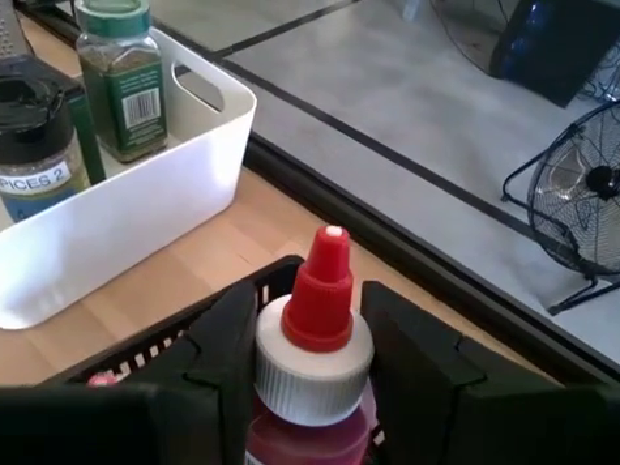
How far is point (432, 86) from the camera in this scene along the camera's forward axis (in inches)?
89.64

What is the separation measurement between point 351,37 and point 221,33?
776 millimetres

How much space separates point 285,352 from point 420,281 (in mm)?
217

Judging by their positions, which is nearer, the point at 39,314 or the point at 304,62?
the point at 39,314

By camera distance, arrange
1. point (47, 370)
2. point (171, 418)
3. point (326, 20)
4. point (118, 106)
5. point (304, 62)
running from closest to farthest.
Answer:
point (171, 418) → point (47, 370) → point (118, 106) → point (304, 62) → point (326, 20)

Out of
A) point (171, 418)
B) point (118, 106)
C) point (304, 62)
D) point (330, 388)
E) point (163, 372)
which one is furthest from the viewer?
point (304, 62)

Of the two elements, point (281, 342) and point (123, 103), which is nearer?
point (281, 342)

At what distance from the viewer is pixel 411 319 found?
0.276 ft

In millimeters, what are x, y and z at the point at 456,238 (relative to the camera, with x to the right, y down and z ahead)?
(513, 20, 1554)

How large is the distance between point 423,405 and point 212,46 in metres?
2.41

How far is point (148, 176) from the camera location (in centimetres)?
21.2

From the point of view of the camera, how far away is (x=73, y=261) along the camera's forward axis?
21.0 cm

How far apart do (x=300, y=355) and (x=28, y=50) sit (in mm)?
357

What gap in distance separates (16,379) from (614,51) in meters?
2.79

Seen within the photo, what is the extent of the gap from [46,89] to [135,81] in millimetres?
93

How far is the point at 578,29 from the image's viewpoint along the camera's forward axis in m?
2.19

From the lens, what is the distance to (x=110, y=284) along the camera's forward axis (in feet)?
0.81

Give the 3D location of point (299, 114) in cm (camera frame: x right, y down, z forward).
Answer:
(-5.1, -53.1, 190.3)

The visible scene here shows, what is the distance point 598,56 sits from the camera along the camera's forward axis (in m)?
2.20

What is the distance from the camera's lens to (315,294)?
85mm

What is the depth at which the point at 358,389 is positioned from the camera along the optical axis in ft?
0.30

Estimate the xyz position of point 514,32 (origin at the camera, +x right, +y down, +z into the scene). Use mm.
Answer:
(1097, -1079, 2363)

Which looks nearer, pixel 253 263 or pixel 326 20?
pixel 253 263
